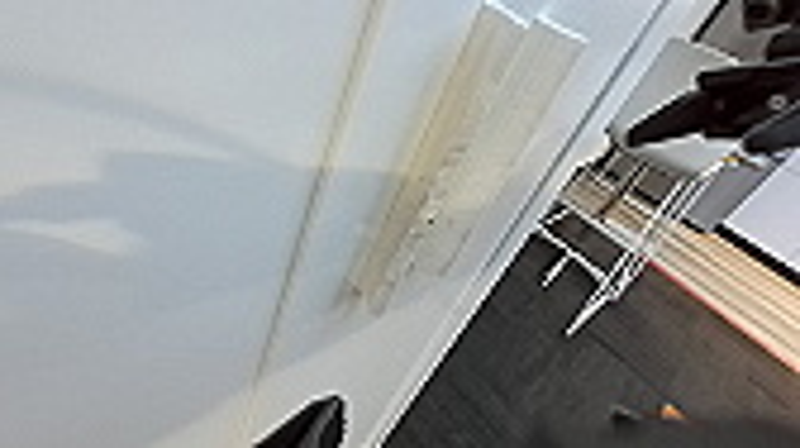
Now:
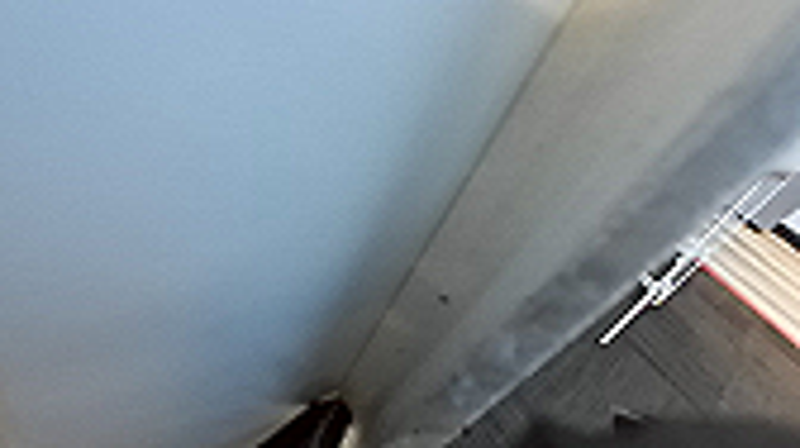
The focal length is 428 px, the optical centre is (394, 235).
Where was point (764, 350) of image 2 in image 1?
[711, 336]
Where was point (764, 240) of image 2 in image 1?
[706, 240]
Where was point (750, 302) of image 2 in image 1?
[697, 295]
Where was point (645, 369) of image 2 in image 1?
[606, 357]
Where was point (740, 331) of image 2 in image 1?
[690, 320]
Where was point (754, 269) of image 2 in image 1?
[699, 265]
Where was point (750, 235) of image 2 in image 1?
[691, 235]
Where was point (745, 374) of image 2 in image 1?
[695, 357]
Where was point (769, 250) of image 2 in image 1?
[713, 250]
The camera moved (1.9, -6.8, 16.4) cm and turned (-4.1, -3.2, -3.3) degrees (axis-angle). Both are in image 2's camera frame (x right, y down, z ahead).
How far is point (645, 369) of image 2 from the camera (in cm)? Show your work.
In image 1: (606, 357)
Lens distortion: small
With the camera's turn undone = (606, 357) rotated by (4.1, 3.2, 3.3) degrees = (626, 340)
Parallax in y = 340 - 369 = -29 px
Pixels from centre = 340 - 235 = 105 px
Depth = (focal length * move down - pixels from centre * move ahead) / parallax = (428 * (-6.8) - 105 * 16.4) / (-29) = (-2910.4 - 1722) / (-29) = -4632.4 / (-29) = 159.7 cm
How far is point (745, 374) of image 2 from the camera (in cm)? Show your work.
In image 1: (695, 357)
Lens distortion: small
With the camera's turn undone = (695, 357) rotated by (4.1, 3.2, 3.3) degrees = (719, 347)
Parallax in y = 347 - 374 = -27 px
Pixels from centre = 347 - 235 = 112 px
Depth = (focal length * move down - pixels from centre * move ahead) / parallax = (428 * (-6.8) - 112 * 16.4) / (-27) = (-2910.4 - 1836.8) / (-27) = -4747.2 / (-27) = 175.8 cm
